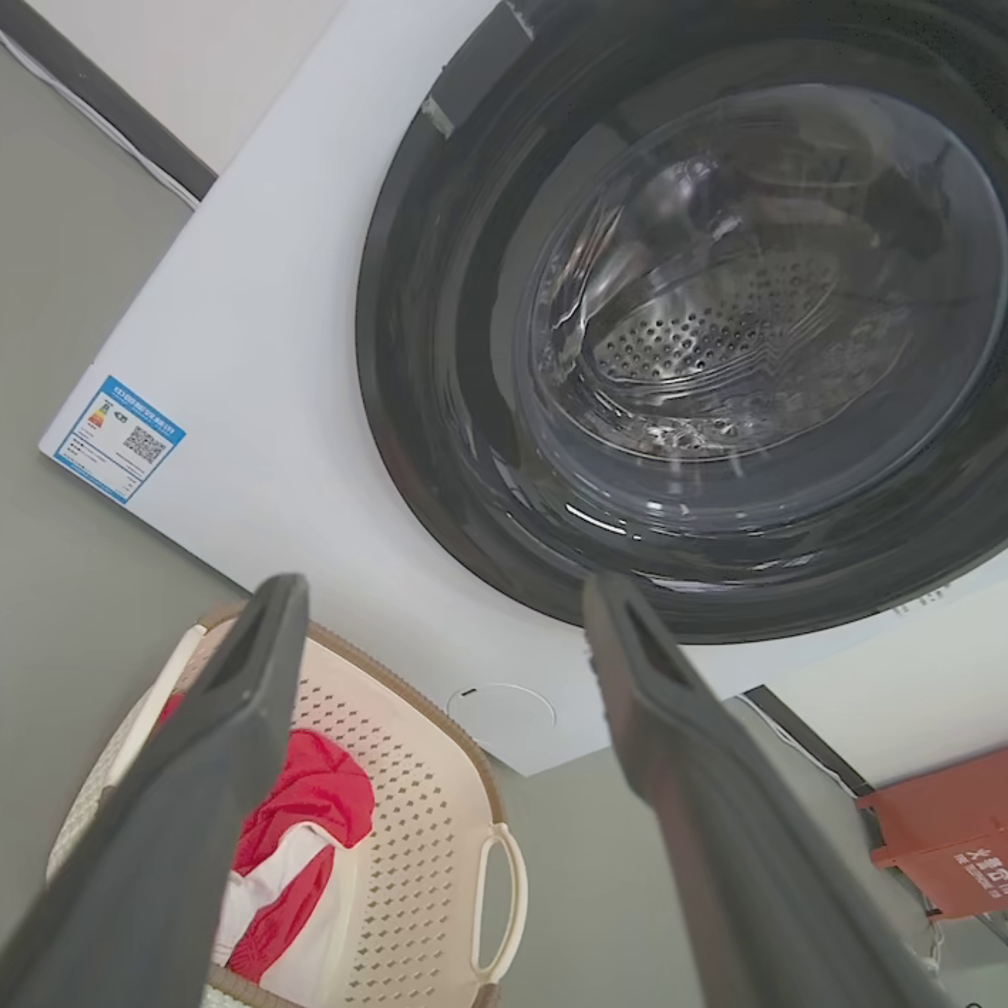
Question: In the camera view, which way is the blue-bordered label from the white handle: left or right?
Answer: Left

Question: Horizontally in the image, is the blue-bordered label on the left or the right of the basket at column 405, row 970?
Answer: Left

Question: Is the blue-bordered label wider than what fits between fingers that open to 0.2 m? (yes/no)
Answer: No

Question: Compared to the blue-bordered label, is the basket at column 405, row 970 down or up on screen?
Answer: Down

